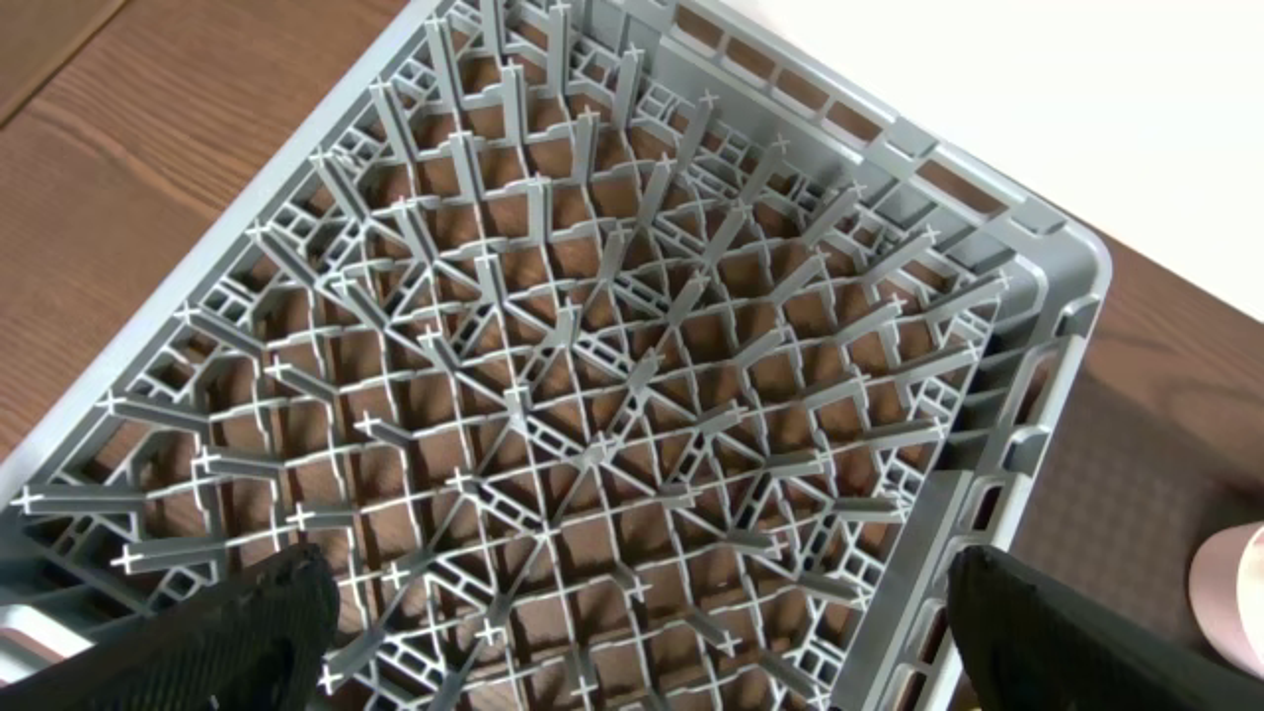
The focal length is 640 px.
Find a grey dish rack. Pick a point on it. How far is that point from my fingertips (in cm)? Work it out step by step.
Where the fingertips would meet: at (629, 583), depth: about 9.5 cm
Grey dish rack: at (613, 336), depth: about 43.6 cm
Ahead = object depth - fingertip depth = 43.6 - 9.5 = 34.1 cm
Right of the fingertips: about -1.5 cm
Down from the fingertips: about -4.7 cm
Total distance = sqrt(ahead^2 + right^2 + down^2) = sqrt(34.1^2 + (-1.5)^2 + (-4.7)^2) = 34.5 cm
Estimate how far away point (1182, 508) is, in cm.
47.3
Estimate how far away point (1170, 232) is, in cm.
49.8
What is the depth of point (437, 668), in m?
0.378
